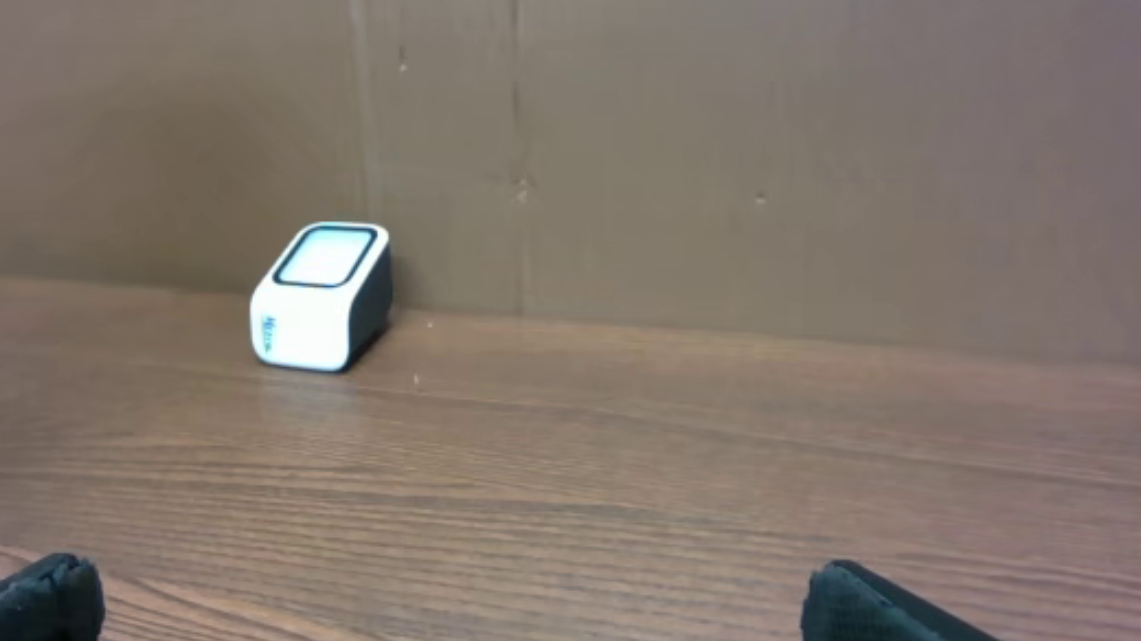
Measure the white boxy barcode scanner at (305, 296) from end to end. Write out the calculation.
Real size: about 11.5 cm
Edges: (253, 296), (391, 296)
Size in pixels = 391 - 253 = 138 px
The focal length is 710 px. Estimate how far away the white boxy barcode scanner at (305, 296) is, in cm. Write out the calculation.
Depth = focal length * real size / size in pixels = 710 * 11.5 / 138 = 59.2 cm
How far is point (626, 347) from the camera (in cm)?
59.1
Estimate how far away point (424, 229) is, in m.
0.664
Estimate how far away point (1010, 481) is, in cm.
40.6
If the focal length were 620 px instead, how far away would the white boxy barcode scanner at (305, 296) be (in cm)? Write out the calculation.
Depth = focal length * real size / size in pixels = 620 * 11.5 / 138 = 51.7 cm
